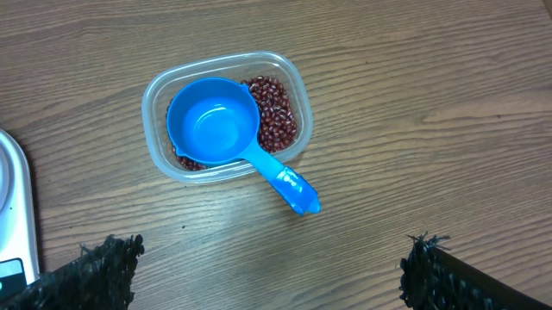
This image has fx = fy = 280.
> How big is the sideways gap from the hand to the blue scoop, and which way?
From here, 0.068 m to the left.
> The blue scoop is how far from the camera?
Maybe 0.306 m.
